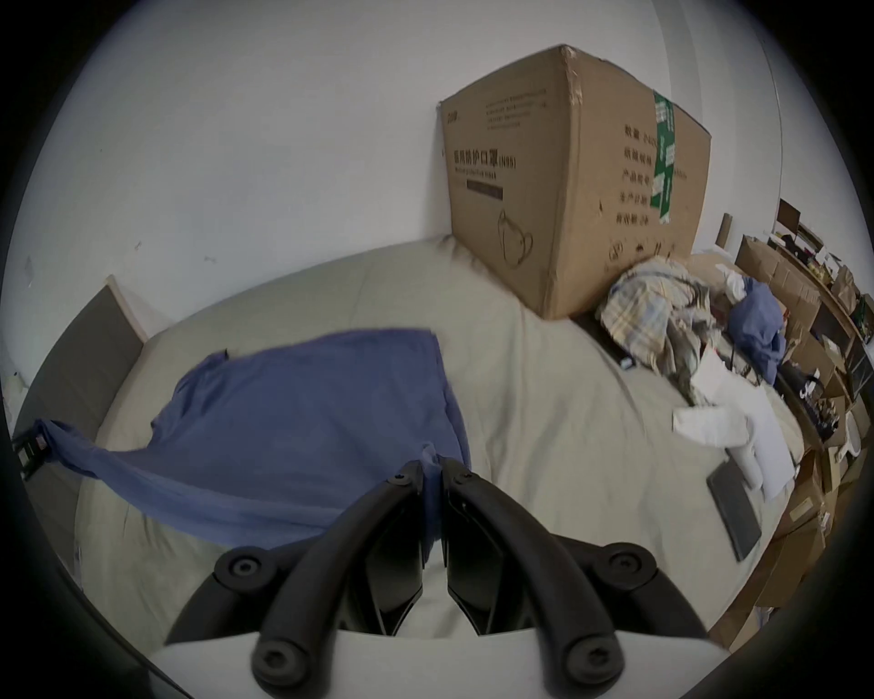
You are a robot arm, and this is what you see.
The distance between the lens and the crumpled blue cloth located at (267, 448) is 29 cm.
